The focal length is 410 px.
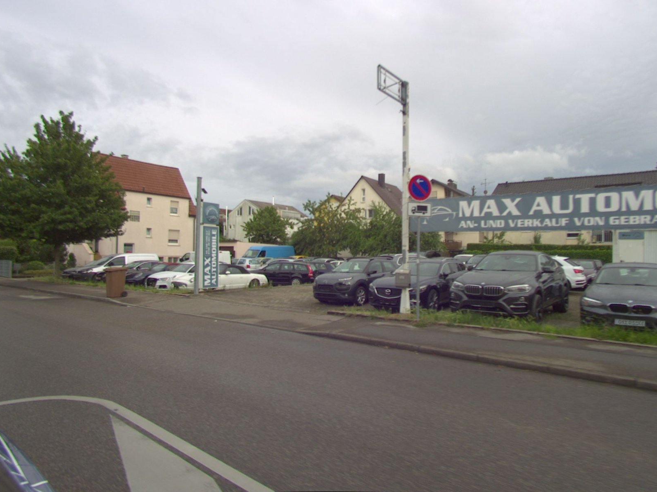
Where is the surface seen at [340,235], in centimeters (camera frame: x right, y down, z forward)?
(111, -102, 3908)

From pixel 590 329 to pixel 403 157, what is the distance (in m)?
5.56

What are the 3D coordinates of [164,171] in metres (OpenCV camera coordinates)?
(-17.42, -7.68, 43.53)

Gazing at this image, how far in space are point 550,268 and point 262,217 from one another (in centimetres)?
4743

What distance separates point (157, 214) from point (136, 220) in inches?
83.7

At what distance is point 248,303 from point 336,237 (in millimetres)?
22576

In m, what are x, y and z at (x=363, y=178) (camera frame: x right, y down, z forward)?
(3.63, -6.86, 42.59)

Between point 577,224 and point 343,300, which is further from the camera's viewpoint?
point 343,300

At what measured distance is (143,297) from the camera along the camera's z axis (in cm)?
1507

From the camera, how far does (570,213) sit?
817 centimetres

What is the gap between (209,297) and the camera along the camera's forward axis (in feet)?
50.1

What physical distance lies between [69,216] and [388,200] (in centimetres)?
2940

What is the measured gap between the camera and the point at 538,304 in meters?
9.02

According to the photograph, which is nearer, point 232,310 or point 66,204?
point 232,310

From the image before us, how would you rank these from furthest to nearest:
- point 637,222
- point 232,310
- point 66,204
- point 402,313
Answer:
1. point 66,204
2. point 232,310
3. point 402,313
4. point 637,222

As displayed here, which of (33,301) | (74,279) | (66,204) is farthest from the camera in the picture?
(74,279)

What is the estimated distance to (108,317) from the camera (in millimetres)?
10809

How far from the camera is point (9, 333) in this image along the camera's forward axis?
26.8ft

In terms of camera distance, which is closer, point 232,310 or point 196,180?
point 232,310

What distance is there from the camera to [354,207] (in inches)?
1705

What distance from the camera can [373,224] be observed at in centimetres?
3583

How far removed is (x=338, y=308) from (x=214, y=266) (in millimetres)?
6749

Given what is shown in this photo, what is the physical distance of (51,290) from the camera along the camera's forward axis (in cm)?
1853
